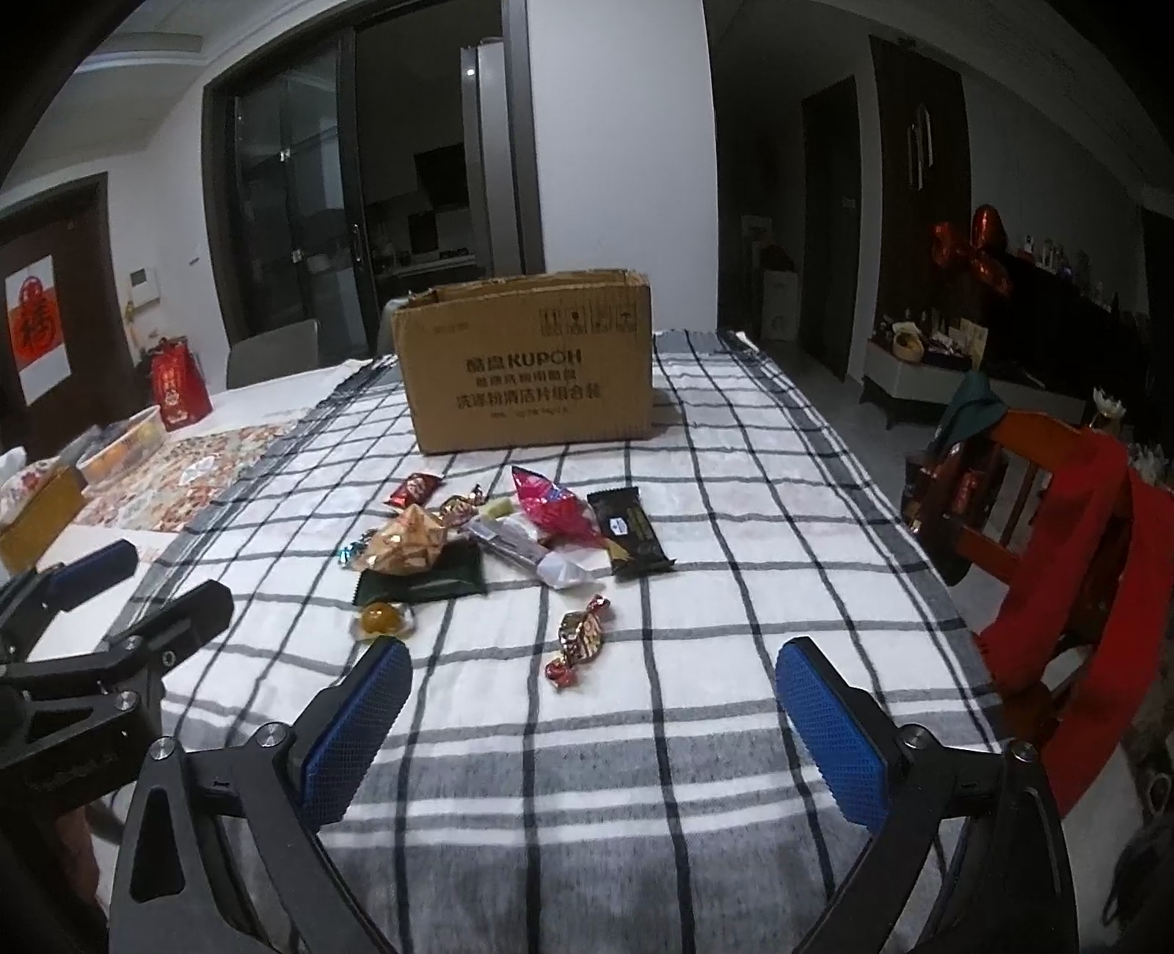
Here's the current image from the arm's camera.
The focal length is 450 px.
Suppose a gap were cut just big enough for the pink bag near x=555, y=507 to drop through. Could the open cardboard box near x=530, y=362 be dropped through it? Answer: No.
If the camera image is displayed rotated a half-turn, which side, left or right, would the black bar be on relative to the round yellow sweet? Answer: Left.
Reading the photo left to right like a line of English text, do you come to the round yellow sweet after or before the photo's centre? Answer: Before.
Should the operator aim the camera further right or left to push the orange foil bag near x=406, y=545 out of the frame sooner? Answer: Right.
